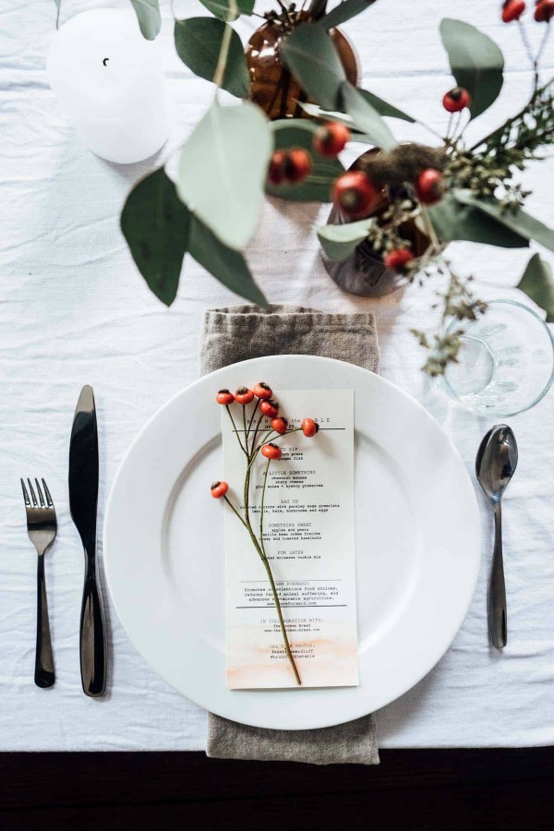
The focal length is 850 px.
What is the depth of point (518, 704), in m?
0.640
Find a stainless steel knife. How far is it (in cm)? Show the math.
Position in the image: (89, 541)
Edge pixels: (83, 389), (94, 696)
Apparent span = √((94 − 83)² + (696 − 389)²) = 307 px
Real span ≈ 23.0 cm
Distance = focal length × real span / apparent span = 850 × 23.0 / 307 = 63.7 cm
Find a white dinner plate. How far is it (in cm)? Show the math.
Position in the image: (387, 546)
Edge pixels: (104, 551), (478, 540)
Apparent span = √((478 − 104)² + (551 − 540)²) = 374 px
Real span ≈ 26.9 cm
Distance = focal length × real span / apparent span = 850 × 26.9 / 374 = 61.1 cm
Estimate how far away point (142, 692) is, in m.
0.639
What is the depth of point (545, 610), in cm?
64.5
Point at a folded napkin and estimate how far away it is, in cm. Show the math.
Position in the image: (256, 343)
Edge pixels: (285, 306), (296, 760)
Apparent span = √((296 − 285)² + (760 − 306)²) = 454 px
Real span ≈ 33.5 cm
Distance = focal length × real span / apparent span = 850 × 33.5 / 454 = 62.7 cm
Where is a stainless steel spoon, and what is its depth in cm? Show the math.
Position in the image: (494, 487)
Edge pixels: (498, 424), (498, 647)
Apparent span = 647 − 424 = 223 px
Real span ≈ 16.8 cm
Distance = focal length × real span / apparent span = 850 × 16.8 / 223 = 64.0 cm
